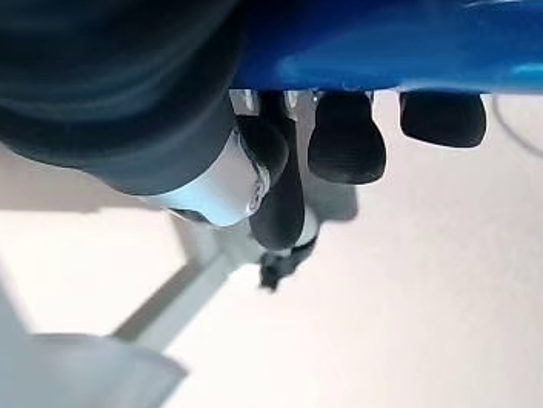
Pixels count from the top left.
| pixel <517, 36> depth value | 7.2 centimeters. |
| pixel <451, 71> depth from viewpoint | 7.9 centimeters. |
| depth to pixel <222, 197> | 9.8 centimeters. |
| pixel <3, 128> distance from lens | 6.9 centimeters. |
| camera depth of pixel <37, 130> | 6.8 centimeters. |
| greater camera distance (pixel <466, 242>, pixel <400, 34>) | Pixel <466, 242>. |
